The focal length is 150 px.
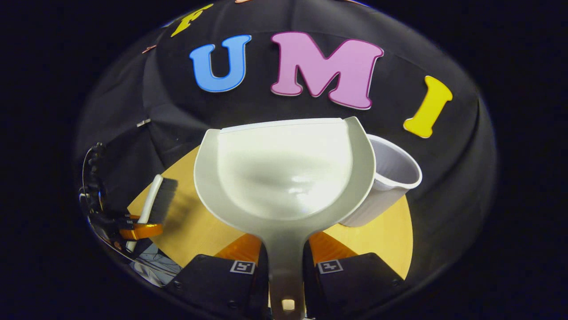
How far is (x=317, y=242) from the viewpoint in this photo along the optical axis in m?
0.097

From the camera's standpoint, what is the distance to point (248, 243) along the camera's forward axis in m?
0.097
